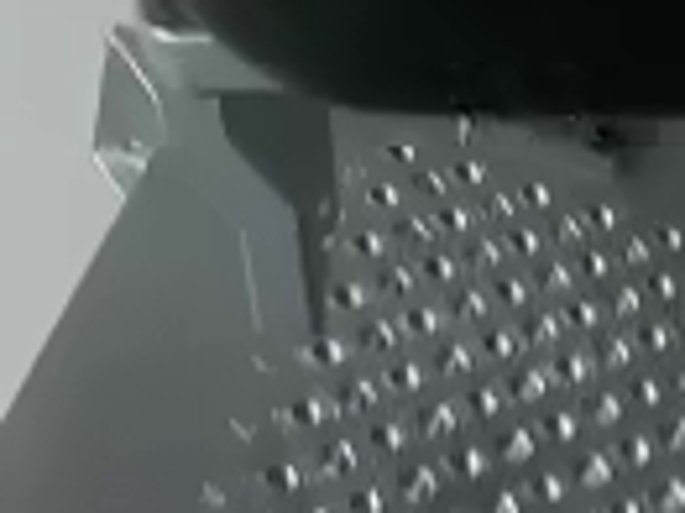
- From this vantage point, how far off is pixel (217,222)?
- 41.5 cm
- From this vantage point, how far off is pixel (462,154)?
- 45.0 cm
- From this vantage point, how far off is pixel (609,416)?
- 39.9 cm
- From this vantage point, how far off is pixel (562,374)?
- 40.6 cm
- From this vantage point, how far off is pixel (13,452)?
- 35.8 cm
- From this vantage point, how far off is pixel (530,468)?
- 38.0 cm
